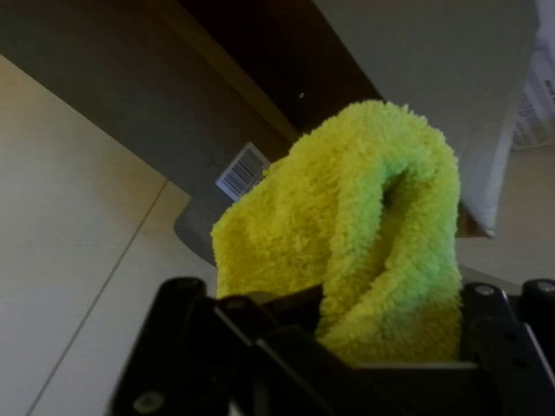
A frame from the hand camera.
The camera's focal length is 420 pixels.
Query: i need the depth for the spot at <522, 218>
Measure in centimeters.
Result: Approximately 70.1 cm.
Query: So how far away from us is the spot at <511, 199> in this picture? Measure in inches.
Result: Approximately 27.9 in.
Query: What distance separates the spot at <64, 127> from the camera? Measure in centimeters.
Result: Roughly 156.7 cm.
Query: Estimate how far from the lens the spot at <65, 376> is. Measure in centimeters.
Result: Roughly 139.5 cm from the viewpoint.
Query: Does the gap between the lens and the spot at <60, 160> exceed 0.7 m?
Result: yes
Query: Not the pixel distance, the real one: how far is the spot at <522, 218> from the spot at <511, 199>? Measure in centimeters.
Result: Close to 3.7 cm.
